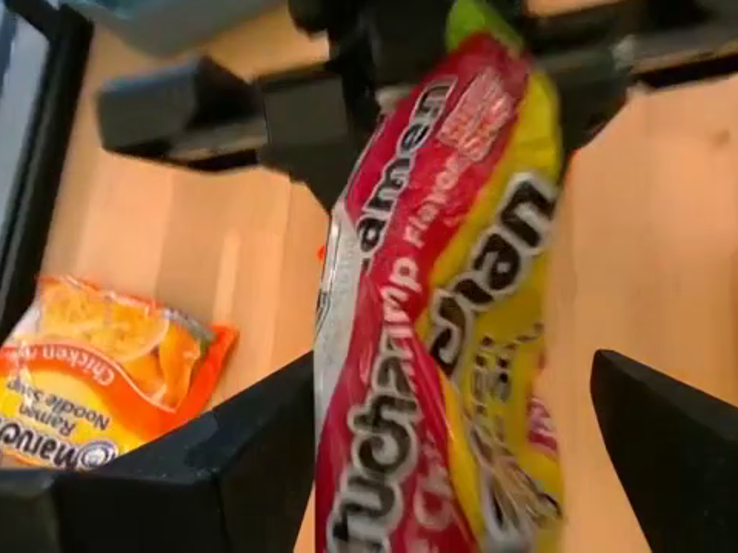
For this image, determine the depth of the spot at column 569, row 400. Report lengths in inches.
11 in
how far the spot at column 28, row 380 from the spot at column 585, row 513
Report lengths in inches.
13 in
In this picture, how far from the camera is the spot at column 657, row 289? Report lengths in inches.
11 in
What's the difference between how far the spot at column 28, row 380 is and how far the spot at column 537, row 225 is from the camera? Report lengths in inches.
9 in
Which one's nearer, the spot at column 245, row 301 or the spot at column 585, row 513?
The spot at column 585, row 513
